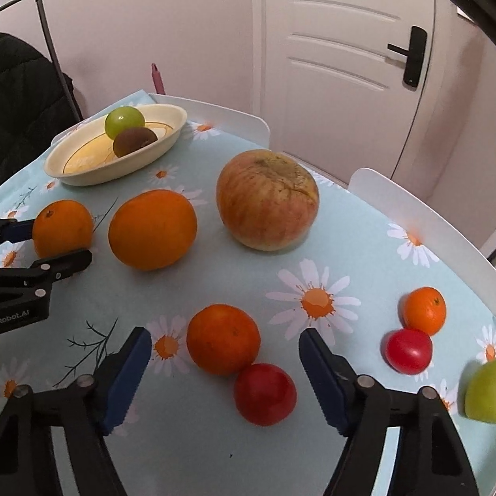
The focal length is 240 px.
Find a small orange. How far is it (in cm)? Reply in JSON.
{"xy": [223, 337], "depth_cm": 11.3}
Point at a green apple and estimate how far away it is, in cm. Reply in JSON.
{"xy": [123, 118], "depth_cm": 24.7}
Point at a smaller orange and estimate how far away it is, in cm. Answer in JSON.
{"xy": [423, 312], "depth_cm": 11.6}
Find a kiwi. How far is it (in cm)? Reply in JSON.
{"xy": [131, 139], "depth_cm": 22.1}
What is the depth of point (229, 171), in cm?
14.2
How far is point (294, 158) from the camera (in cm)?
119.4
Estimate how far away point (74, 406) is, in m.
0.05
